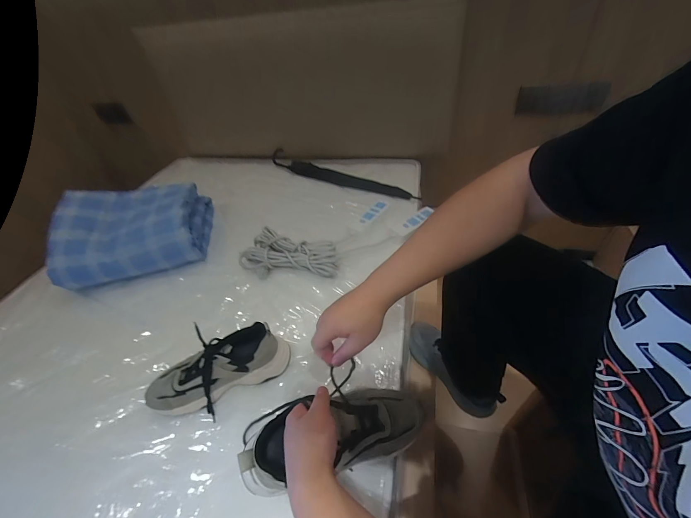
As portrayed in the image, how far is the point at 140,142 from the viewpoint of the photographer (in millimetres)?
1309

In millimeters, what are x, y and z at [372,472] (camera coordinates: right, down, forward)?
(45, 357, 503)

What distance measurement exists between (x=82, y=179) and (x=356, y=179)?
4.030 ft

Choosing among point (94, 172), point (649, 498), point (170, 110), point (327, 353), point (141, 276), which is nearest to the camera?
point (649, 498)

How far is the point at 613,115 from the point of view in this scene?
0.263 metres

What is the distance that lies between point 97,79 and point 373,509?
1.533m

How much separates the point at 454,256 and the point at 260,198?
79.4cm

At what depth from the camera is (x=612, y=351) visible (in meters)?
0.267

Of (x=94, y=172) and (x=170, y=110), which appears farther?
(x=94, y=172)

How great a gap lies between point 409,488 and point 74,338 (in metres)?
0.846

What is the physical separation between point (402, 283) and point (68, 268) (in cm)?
83.0

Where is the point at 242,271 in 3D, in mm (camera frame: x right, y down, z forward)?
(-284, 34, 831)

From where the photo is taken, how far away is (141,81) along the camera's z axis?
110.3cm

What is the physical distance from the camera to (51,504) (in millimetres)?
502

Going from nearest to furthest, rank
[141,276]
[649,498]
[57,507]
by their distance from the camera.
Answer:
[649,498] → [57,507] → [141,276]

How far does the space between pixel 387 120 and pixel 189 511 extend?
1299 mm

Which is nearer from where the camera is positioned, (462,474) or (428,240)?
(428,240)

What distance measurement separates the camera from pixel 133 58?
1020 millimetres

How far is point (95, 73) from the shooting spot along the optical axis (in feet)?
3.501

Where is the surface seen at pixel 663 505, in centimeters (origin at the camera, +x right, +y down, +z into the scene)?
(21.3, 16.5, 20.2)

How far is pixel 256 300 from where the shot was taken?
0.773m

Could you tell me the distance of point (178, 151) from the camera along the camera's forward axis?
1.376m

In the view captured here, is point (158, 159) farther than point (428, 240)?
Yes
